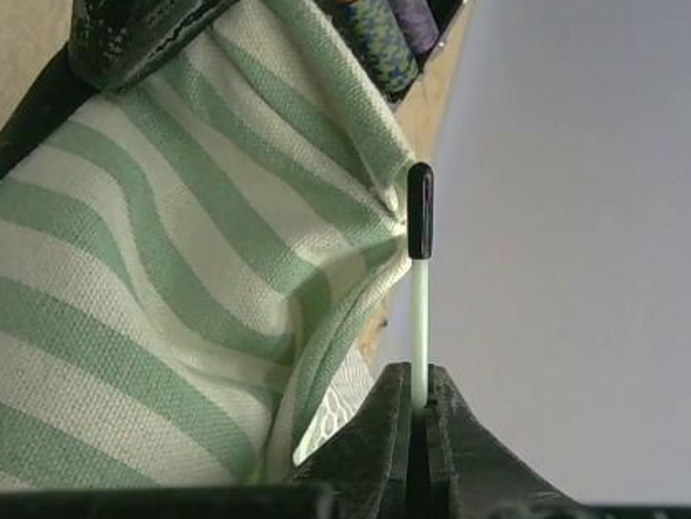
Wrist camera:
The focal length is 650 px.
Nearer to camera: pixel (538, 209), or pixel (22, 465)?
a) pixel (22, 465)
b) pixel (538, 209)
a

How much deeper does pixel (539, 25) sit in the image than pixel (98, 432)?
a) 30.2 centimeters
b) 8.8 centimeters
c) 55.9 centimeters
d) 16.3 centimeters
c

Estimate the distance from the camera to pixel (680, 367).
a) 53.3 centimeters
b) 27.1 centimeters
c) 13.7 centimeters
a

Which is farther away in this picture, pixel (164, 91) or pixel (675, 42)?
a) pixel (164, 91)
b) pixel (675, 42)
b

How far apart are pixel (675, 42) and pixel (539, 25) in real space, point to point?
a) 14.2 centimeters
b) 25.4 centimeters
a

